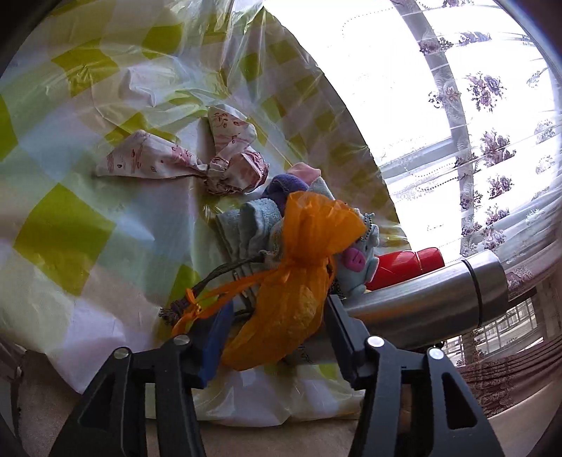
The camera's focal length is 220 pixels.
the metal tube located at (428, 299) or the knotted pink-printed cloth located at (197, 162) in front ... The metal tube
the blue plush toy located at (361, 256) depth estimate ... 7.8 inches
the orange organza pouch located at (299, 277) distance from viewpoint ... 4.1 inches
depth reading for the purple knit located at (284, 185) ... 9.5 inches
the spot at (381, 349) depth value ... 2.6 inches
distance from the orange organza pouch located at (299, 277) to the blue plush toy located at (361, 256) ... 4.7 inches
